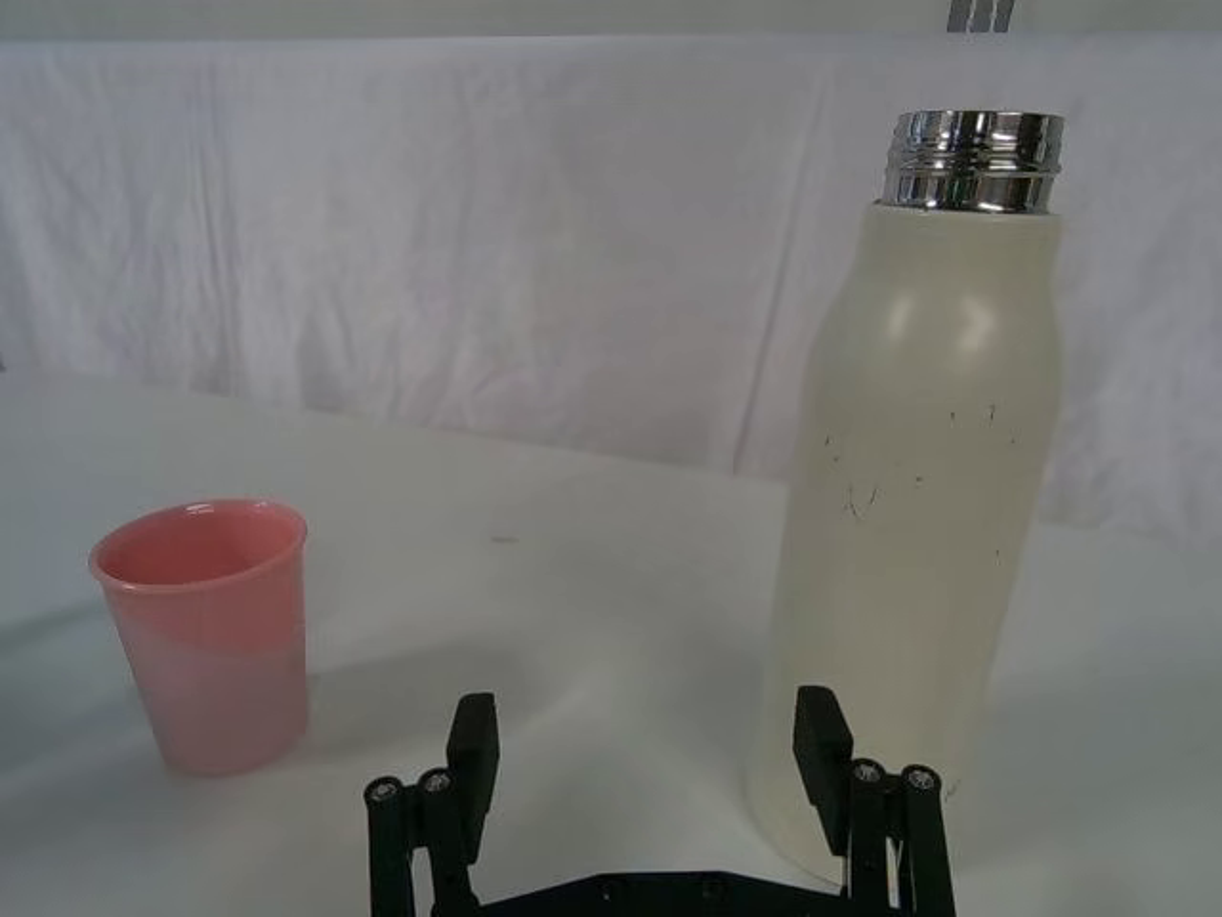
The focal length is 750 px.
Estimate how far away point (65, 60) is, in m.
0.710
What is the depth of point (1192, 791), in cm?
28.0
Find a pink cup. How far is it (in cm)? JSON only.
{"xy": [203, 631], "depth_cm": 24.1}
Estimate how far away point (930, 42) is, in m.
0.500
